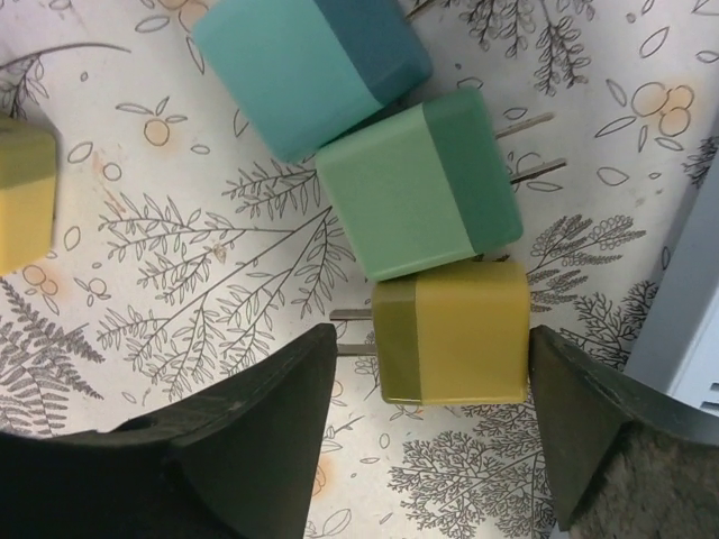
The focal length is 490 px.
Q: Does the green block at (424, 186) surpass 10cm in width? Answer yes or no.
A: No
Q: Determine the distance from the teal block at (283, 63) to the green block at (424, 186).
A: 4.4cm
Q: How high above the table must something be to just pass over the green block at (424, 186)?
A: 2.7cm
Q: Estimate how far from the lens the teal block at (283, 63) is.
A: 11.5cm
